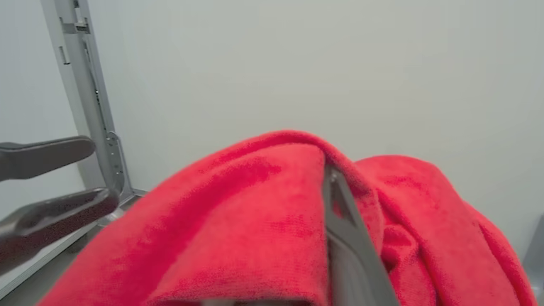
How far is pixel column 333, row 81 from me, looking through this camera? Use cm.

About 62.2 centimeters

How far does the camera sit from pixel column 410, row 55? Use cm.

About 55.6 centimeters

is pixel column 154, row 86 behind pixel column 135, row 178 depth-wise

No

